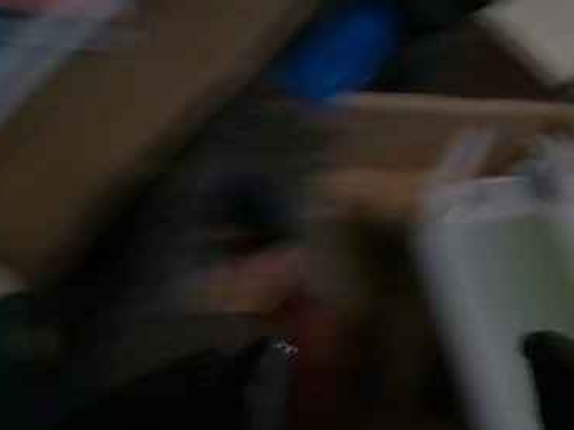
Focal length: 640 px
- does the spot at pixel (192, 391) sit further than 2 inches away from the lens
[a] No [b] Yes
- b
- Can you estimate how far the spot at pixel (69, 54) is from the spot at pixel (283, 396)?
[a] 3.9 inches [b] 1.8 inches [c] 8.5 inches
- a
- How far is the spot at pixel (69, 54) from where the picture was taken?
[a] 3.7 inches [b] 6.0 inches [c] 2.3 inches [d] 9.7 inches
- b
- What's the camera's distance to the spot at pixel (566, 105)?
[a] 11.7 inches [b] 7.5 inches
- a
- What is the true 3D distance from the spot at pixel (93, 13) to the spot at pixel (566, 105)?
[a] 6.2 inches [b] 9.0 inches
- b
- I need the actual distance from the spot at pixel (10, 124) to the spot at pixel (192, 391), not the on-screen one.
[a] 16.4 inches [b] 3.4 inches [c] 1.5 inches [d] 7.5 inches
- b
